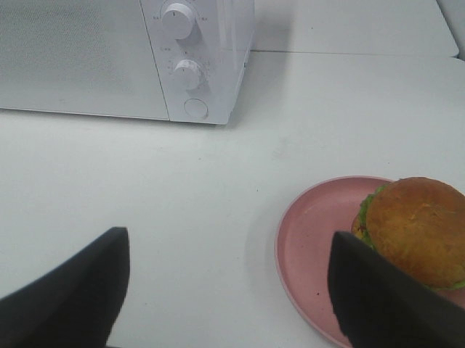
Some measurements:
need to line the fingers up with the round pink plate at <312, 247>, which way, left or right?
right
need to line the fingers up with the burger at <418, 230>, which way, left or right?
right
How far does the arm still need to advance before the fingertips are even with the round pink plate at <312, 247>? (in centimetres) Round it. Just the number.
24
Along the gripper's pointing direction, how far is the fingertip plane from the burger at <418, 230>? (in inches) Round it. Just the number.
7
